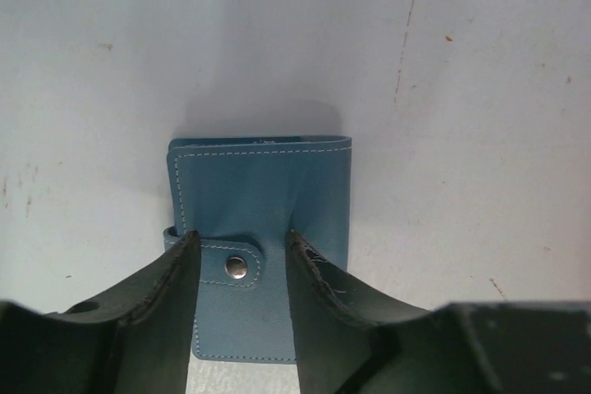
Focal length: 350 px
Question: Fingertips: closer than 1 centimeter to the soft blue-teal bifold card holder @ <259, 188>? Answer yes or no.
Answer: no

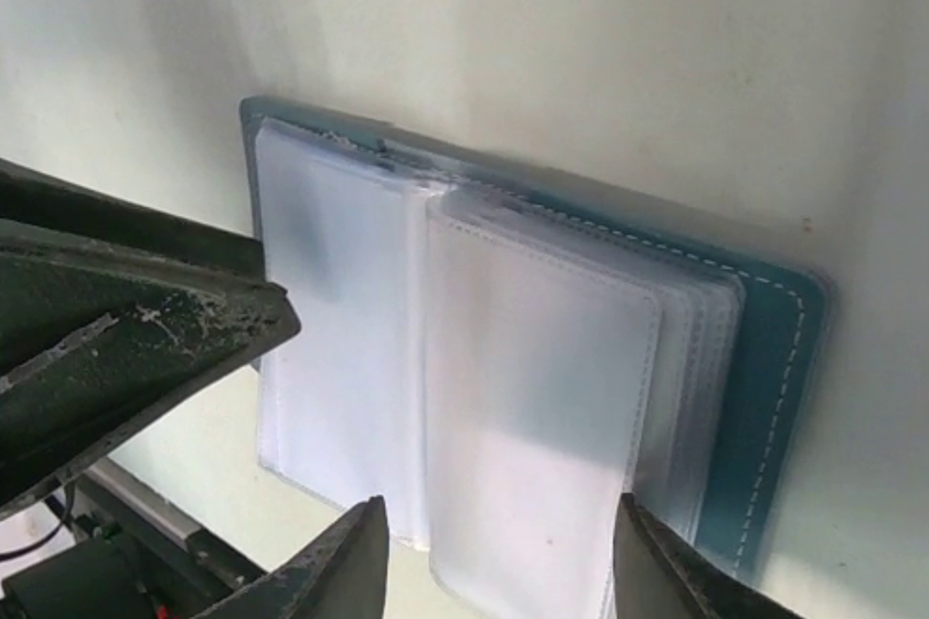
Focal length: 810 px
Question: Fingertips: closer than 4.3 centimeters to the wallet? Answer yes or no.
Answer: yes

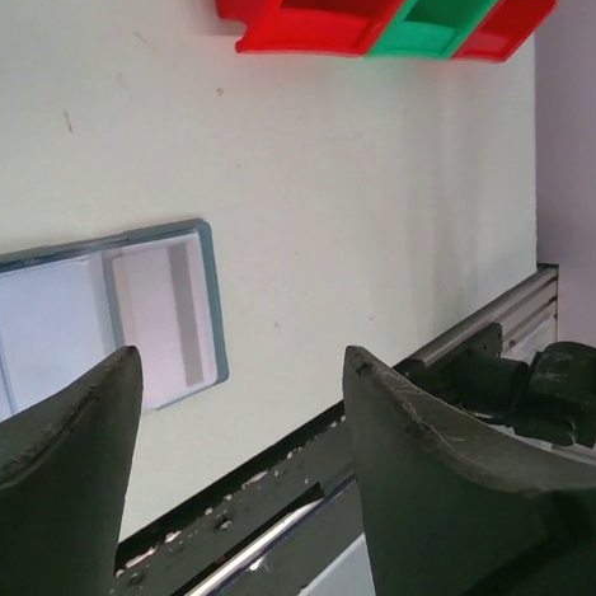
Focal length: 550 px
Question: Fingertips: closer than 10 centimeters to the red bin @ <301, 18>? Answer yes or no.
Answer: no

